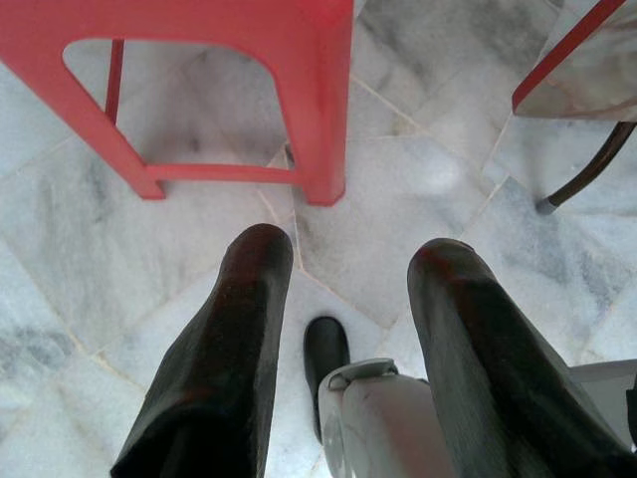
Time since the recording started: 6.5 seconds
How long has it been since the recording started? It has been 6.5 seconds since the recording started.
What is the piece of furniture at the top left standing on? The marble floor
What's the 3D distance the point at (58, 260) to the marble floor near (418, 190)? (in meters) Roughly is fine. 0.60
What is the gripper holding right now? Nothing
Compute the norm of the vector from the point at (594, 335) to the point at (353, 293). (in meters) Roughly is fine. 0.41
How far does the marble floor near (418, 190) lie from the point of view of this shot? (in meters) Roughly is fine. 0.67
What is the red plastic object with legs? A stool
